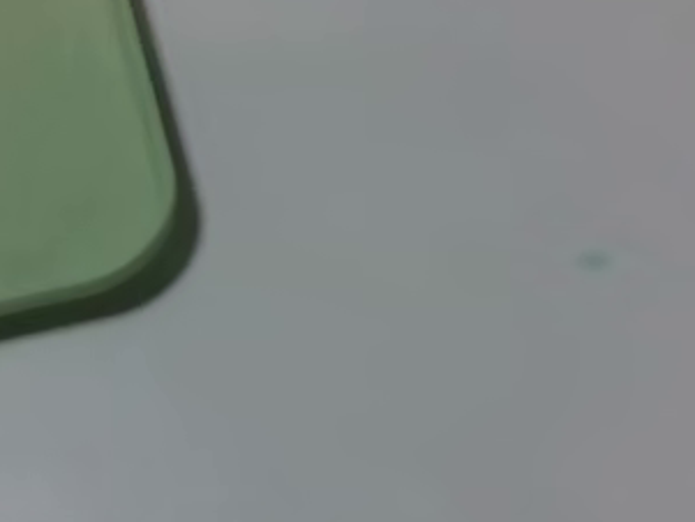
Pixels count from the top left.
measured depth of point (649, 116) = 17.2 inches
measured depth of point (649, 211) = 16.5 inches
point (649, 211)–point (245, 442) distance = 5.4 inches
